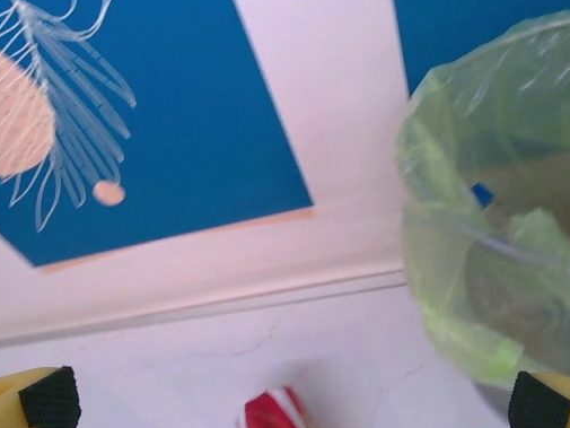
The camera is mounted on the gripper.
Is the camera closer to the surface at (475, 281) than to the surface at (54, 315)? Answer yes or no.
yes
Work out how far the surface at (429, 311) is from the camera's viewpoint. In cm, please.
30.2
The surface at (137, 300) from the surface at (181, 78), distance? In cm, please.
37.6
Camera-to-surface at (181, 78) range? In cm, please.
42.1
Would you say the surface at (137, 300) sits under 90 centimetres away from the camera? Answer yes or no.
yes
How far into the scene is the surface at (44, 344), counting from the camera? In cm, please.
69.3
